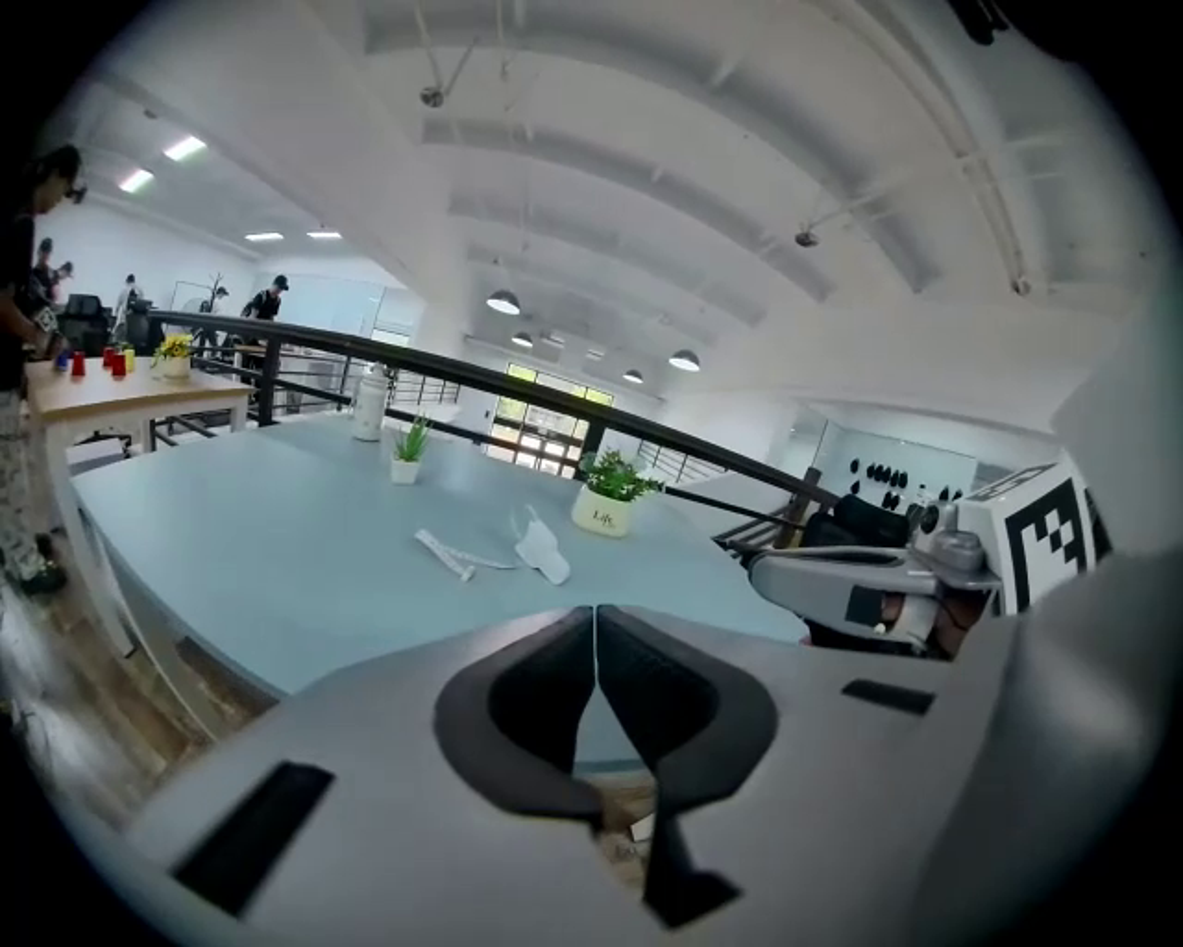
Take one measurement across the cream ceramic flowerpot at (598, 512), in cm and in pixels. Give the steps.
True size ~ 11.7 cm
Edge pixels: (575, 505), (629, 523)
Apparent size = sqrt((629 - 575)**2 + (523 - 505)**2) = 57 px
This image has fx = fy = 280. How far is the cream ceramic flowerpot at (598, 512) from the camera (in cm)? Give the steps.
Distance from the camera = focal length * true size / apparent size = 280 * 11.7 / 57 = 57.5 cm
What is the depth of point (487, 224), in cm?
324.0
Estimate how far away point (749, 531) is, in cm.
327.1
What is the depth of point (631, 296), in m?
4.410
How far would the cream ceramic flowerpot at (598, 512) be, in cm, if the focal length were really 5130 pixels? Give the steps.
Distance from the camera = focal length * true size / apparent size = 5130 * 11.7 / 57 = 1053.0 cm
